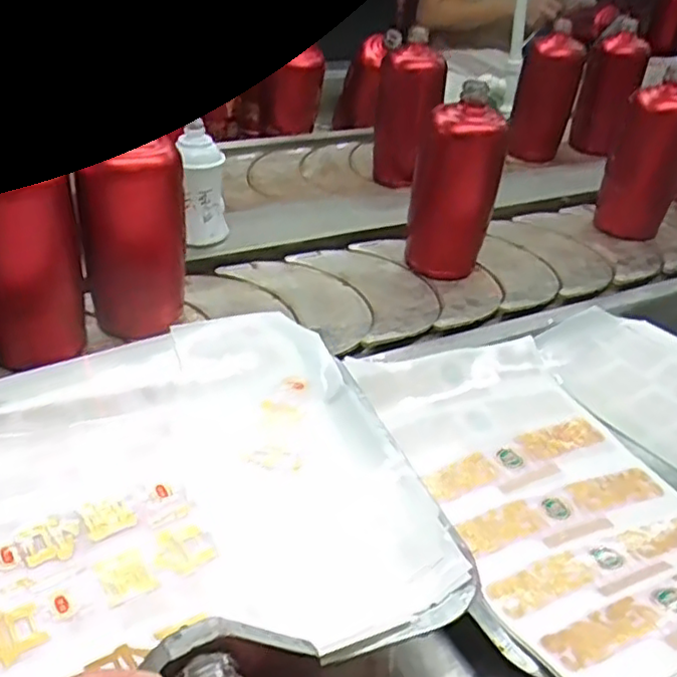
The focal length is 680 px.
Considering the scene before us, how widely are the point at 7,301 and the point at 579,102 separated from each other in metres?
0.945

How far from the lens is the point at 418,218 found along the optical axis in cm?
71.7

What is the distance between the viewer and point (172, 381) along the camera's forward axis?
485 mm

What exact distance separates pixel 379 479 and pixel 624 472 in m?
0.212

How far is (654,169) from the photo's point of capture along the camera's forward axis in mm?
810

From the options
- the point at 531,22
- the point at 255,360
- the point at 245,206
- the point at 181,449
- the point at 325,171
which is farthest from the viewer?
the point at 531,22

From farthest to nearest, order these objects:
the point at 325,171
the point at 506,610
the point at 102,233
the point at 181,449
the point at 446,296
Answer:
the point at 325,171 → the point at 446,296 → the point at 102,233 → the point at 181,449 → the point at 506,610

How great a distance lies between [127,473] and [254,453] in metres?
0.079

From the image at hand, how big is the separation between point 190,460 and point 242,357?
0.095 m

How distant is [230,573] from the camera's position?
366 millimetres

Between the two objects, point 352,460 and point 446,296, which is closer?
point 352,460

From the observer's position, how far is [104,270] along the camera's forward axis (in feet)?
1.855

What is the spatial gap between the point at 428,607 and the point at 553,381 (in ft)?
1.018

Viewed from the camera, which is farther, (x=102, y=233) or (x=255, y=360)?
(x=102, y=233)

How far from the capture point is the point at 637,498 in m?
0.489

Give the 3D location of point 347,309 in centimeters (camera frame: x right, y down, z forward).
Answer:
(0.8, -2.7, 65.6)

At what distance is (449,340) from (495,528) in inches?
8.08

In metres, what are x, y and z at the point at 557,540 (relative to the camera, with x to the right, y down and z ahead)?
(0.145, 0.133, 0.450)

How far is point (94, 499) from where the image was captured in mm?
403

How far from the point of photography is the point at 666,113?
773mm

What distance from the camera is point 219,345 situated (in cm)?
50.9

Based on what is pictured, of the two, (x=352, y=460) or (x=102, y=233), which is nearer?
(x=352, y=460)

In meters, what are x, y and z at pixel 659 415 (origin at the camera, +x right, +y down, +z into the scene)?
(0.271, 0.065, 0.578)
